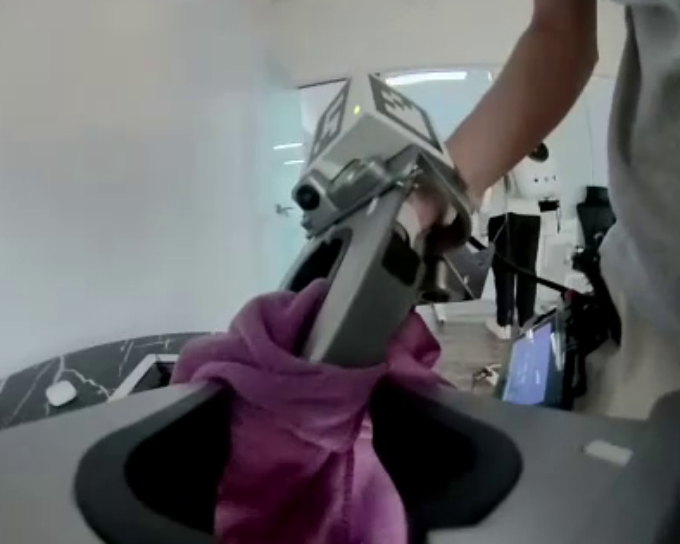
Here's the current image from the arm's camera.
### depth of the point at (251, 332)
The point at (251, 332) sits about 8.6 cm away.

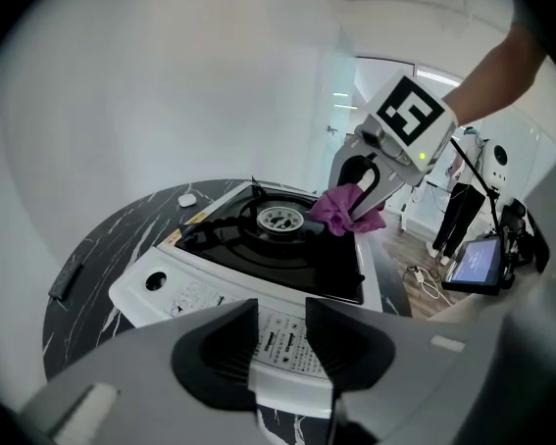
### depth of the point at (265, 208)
The point at (265, 208) sits about 24.5 cm away.

